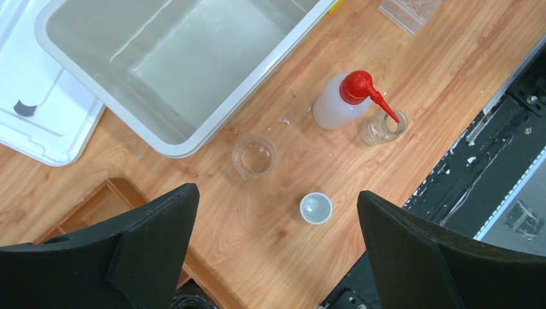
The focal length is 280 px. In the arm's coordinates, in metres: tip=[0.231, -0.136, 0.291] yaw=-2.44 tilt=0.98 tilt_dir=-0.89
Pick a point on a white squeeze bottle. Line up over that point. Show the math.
White squeeze bottle: at (348, 96)
Where the gripper would land: (273, 188)
Error right in the image ~ 0.081 m
Error up in the image ~ 0.105 m
Image right, in the arm's axes = (cos(yaw), sin(yaw)) = (cos(-2.44), sin(-2.44)) = (-0.764, -0.645)
Image up, in the arm's axes = (-sin(yaw), cos(yaw)) = (0.645, -0.764)
Move = error right * image right + error up * image up = 0.081 * (-0.764, -0.645) + 0.105 * (0.645, -0.764) = (0.006, -0.132) m
Goal = tip + move = (0.231, -0.136) + (0.006, -0.132) = (0.237, -0.268) m
Distance to move = sqrt(0.006**2 + (-0.132)**2) = 0.132 m
Lined up before the move (within 0.02 m)? 0.132 >= 0.02, so no
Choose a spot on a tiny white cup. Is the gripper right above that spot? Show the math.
Tiny white cup: at (315, 204)
Where the gripper would land: (273, 188)
Error right in the image ~ 0.062 m
Error up in the image ~ -0.022 m
Image right, in the arm's axes = (cos(yaw), sin(yaw)) = (cos(-2.44), sin(-2.44)) = (-0.764, -0.645)
Image up, in the arm's axes = (-sin(yaw), cos(yaw)) = (0.645, -0.764)
Move = error right * image right + error up * image up = 0.062 * (-0.764, -0.645) + (-0.022) * (0.645, -0.764) = (-0.062, -0.023) m
Goal = tip + move = (0.231, -0.136) + (-0.062, -0.023) = (0.169, -0.159) m
Distance to move = sqrt((-0.062)**2 + (-0.023)**2) = 0.066 m
Lined up (within 0.02 m)? 0.066 >= 0.02, so no
